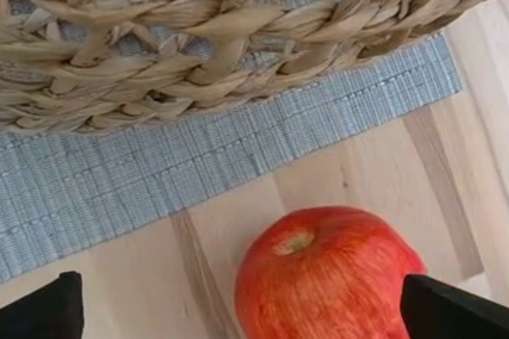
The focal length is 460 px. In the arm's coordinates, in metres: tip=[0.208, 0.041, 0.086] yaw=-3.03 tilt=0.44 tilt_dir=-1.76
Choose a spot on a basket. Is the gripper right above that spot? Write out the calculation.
Basket: at (37, 44)
Where the gripper would land: (198, 264)
Gap right in the image: about -0.048 m
Gap up in the image: about 0.052 m
Image right, in the arm's axes = (cos(yaw), sin(yaw)) = (cos(-3.03), sin(-3.03)) = (-0.994, -0.111)
Image up, in the arm's axes = (-sin(yaw), cos(yaw)) = (0.111, -0.994)
Move = gap right * image right + gap up * image up = -0.048 * (-0.994, -0.111) + 0.052 * (0.111, -0.994) = (0.053, -0.046) m
Goal = tip + move = (0.208, 0.041) + (0.053, -0.046) = (0.261, -0.005) m
Distance to move = sqrt(0.053^2 + (-0.046)^2) = 0.070 m
Lined up (within 0.02 m)? 0.070 >= 0.02, so no
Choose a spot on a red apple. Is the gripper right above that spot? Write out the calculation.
Red apple: at (327, 265)
Where the gripper would land: (198, 264)
Gap right in the image: about 0.036 m
Gap up in the image: about 0.003 m
Image right, in the arm's axes = (cos(yaw), sin(yaw)) = (cos(-3.03), sin(-3.03)) = (-0.994, -0.111)
Image up, in the arm's axes = (-sin(yaw), cos(yaw)) = (0.111, -0.994)
Move = gap right * image right + gap up * image up = 0.036 * (-0.994, -0.111) + 0.003 * (0.111, -0.994) = (-0.035, -0.007) m
Goal = tip + move = (0.208, 0.041) + (-0.035, -0.007) = (0.173, 0.034) m
Distance to move = sqrt((-0.035)^2 + (-0.007)^2) = 0.036 m
Lined up (within 0.02 m)? 0.036 >= 0.02, so no
